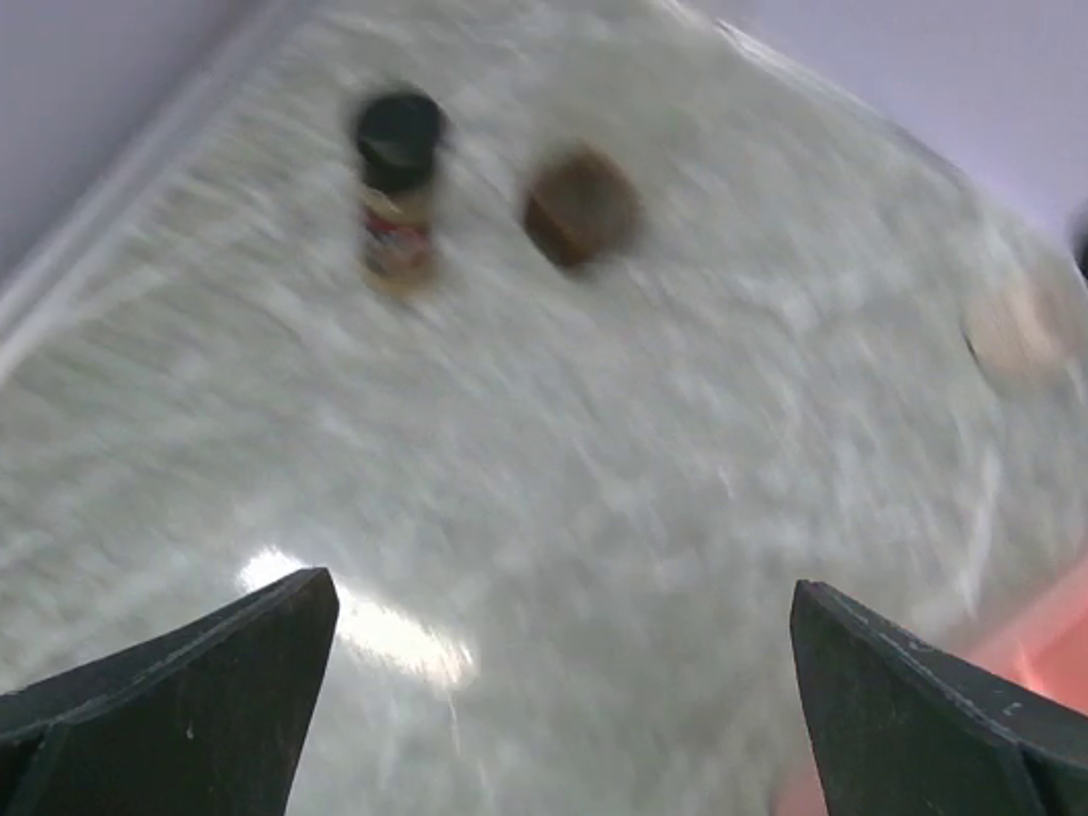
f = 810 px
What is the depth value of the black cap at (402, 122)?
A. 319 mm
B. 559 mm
A.
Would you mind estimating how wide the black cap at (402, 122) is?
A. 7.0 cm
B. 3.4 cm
B.
